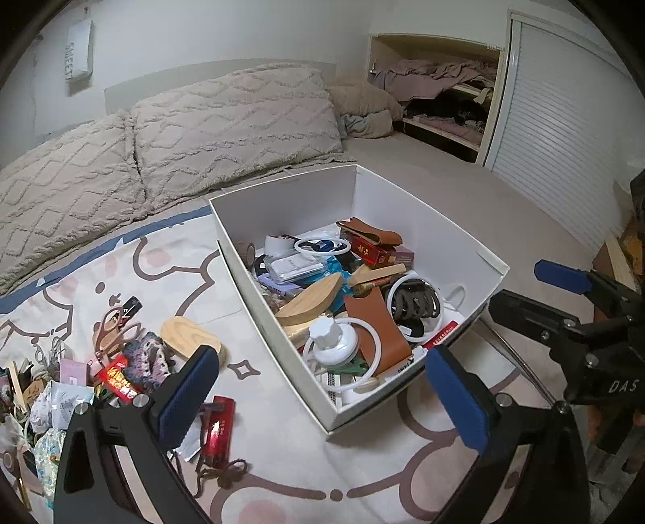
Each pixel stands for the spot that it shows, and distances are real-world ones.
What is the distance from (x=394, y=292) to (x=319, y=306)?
0.089 m

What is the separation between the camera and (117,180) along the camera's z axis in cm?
45.0

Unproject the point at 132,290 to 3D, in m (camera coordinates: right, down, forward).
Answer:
(-0.302, 0.020, 0.315)

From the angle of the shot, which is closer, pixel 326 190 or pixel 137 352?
pixel 137 352

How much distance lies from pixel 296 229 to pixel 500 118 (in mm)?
992

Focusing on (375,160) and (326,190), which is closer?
(326,190)

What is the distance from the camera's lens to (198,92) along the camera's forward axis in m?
0.515

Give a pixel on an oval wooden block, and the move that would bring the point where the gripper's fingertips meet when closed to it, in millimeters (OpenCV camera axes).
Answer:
(190, 337), offset (-152, 35, 125)

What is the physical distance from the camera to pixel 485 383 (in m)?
0.238

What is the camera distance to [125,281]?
32.1 cm

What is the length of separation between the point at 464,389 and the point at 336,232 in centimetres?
37.2

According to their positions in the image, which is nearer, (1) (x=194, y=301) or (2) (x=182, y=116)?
(1) (x=194, y=301)

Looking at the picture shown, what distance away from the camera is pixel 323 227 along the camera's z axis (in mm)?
443

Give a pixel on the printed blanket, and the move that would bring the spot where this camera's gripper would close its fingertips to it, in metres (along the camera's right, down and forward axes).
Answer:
(282, 443), offset (-0.037, 0.128, 0.072)

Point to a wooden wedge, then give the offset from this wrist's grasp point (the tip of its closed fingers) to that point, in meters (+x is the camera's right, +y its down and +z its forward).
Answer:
(311,300), offset (-0.010, -0.010, 0.135)

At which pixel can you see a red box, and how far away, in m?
(379, 252), 0.321 m

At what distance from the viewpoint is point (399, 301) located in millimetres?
281

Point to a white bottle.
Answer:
[331, 343]

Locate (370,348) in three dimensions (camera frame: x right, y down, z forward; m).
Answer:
(0.049, 0.070, 0.233)

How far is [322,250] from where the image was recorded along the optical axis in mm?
379

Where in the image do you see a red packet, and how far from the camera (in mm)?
(119,377), 197 mm

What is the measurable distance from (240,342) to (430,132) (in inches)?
50.02

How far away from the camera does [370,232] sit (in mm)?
351
